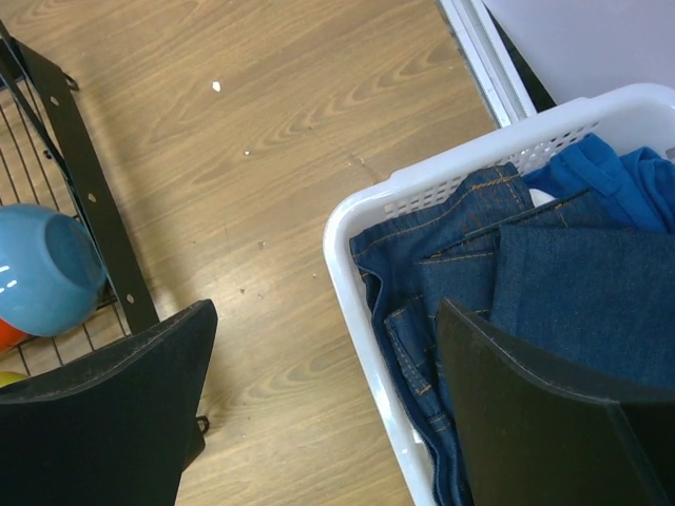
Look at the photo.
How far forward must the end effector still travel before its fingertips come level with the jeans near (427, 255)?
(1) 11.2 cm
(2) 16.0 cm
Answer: (1)
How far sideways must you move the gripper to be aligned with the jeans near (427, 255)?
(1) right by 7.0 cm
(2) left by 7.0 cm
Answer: (1)
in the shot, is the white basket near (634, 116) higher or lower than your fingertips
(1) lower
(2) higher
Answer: (2)
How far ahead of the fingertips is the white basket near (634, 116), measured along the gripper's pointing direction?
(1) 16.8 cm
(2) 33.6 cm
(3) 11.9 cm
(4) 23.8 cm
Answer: (1)
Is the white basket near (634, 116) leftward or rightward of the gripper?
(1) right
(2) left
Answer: (1)
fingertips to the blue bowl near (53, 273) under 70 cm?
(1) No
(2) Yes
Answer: (2)
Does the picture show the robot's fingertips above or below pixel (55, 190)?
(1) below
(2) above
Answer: (1)
